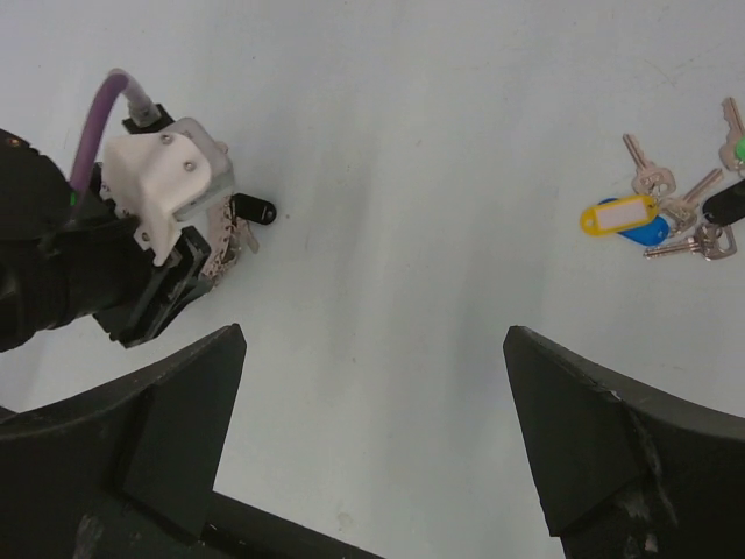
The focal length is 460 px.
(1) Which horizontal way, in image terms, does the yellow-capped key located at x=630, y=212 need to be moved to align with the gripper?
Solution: left
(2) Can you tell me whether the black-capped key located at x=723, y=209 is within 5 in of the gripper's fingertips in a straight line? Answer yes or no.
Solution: no
